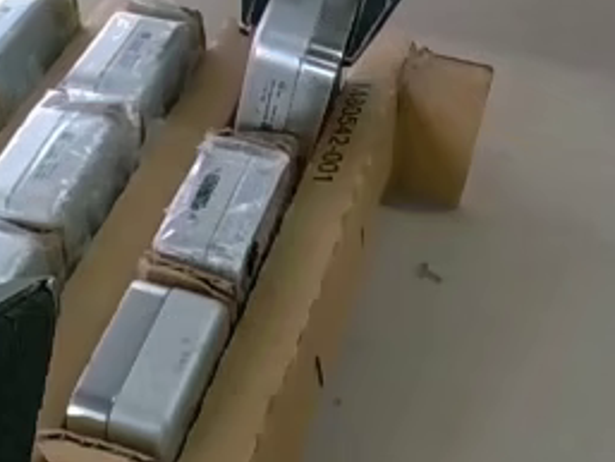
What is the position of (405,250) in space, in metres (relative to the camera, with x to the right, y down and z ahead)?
(0.028, 0.006, 0.272)

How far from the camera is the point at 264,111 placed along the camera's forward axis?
247 millimetres

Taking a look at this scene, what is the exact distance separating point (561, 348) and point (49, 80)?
163 millimetres

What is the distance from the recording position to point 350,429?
230 millimetres

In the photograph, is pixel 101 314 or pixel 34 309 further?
pixel 101 314

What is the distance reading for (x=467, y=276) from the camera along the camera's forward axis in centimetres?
26.5

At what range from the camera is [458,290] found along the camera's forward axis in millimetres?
261

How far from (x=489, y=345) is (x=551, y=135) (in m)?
0.089

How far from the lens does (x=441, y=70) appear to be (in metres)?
0.262

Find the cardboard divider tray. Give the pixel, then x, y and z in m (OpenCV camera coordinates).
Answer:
(341,135), at (0.009, -0.026, 0.255)

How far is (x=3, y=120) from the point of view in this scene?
0.865 ft

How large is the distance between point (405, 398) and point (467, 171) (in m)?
0.076

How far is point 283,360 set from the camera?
20.8 cm

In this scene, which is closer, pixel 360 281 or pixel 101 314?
pixel 101 314

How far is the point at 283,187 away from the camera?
238 millimetres

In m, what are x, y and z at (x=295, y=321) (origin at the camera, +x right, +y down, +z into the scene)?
(-0.003, 0.021, 0.215)
